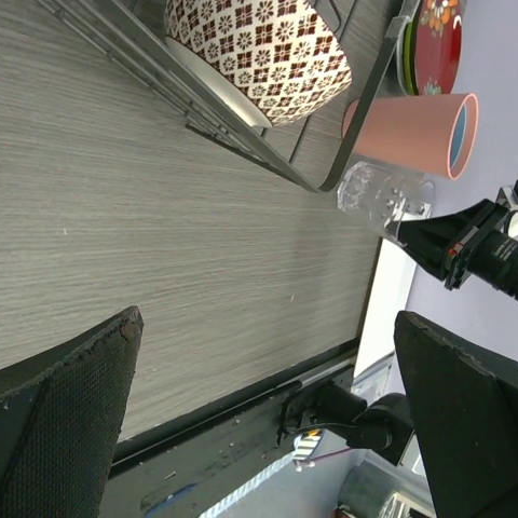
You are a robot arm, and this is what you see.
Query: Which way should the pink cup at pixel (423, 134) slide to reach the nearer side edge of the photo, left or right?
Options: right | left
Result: right
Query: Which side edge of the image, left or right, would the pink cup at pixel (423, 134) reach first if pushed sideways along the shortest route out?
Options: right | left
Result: right
